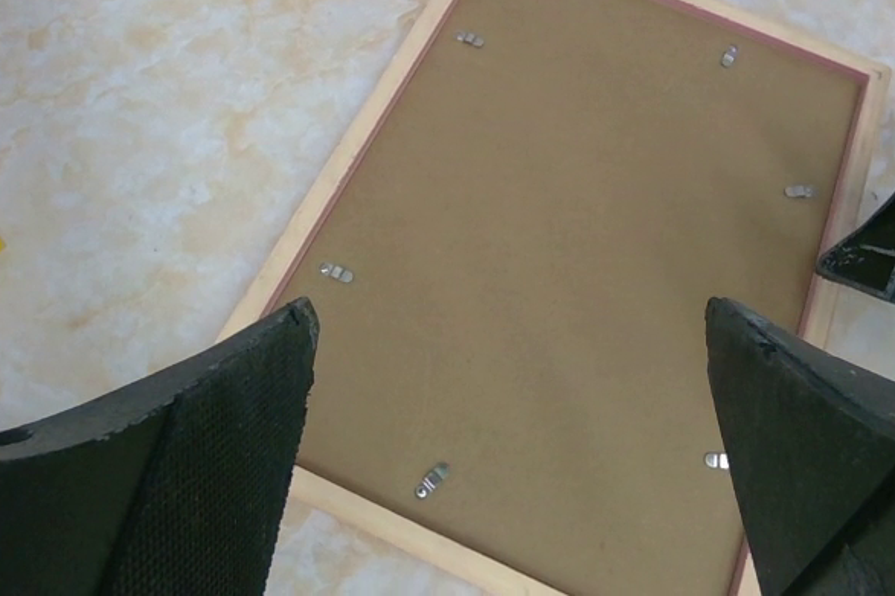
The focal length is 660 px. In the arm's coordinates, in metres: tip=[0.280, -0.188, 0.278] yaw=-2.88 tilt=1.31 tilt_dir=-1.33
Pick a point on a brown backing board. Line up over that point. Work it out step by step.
Brown backing board: pixel (561, 200)
Spot straight below the gripper: (480, 454)
Offset right in the picture ≈ 0.052 m
Offset up in the picture ≈ 0.164 m
Picture right, in the arm's axes = (cos(yaw), sin(yaw)) = (cos(-2.88), sin(-2.88)) = (-0.966, -0.259)
Picture up, in the arm's axes = (-sin(yaw), cos(yaw)) = (0.259, -0.966)
Move = offset right · picture right + offset up · picture up = 0.052 · (-0.966, -0.259) + 0.164 · (0.259, -0.966) = (-0.008, -0.172) m
New position = tip + move = (0.280, -0.188) + (-0.008, -0.172) = (0.272, -0.360) m
Length of the move = √((-0.008)² + (-0.172)²) = 0.172 m
Lined up before the move (within 0.02 m)? 0.172 ≥ 0.02, so no
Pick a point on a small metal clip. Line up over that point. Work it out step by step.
Small metal clip: pixel (337, 272)
Spot straight below the gripper: (480, 454)
Offset right in the picture ≈ -0.092 m
Offset up in the picture ≈ 0.109 m
Picture right, in the arm's axes = (cos(yaw), sin(yaw)) = (cos(-2.88), sin(-2.88)) = (-0.966, -0.259)
Picture up, in the arm's axes = (-sin(yaw), cos(yaw)) = (0.259, -0.966)
Move = offset right · picture right + offset up · picture up = -0.092 · (-0.966, -0.259) + 0.109 · (0.259, -0.966) = (0.117, -0.081) m
New position = tip + move = (0.280, -0.188) + (0.117, -0.081) = (0.397, -0.269) m
Length of the move = √(0.117² + (-0.081)²) = 0.142 m
Lined up before the move (within 0.02 m)? 0.142 ≥ 0.02, so no
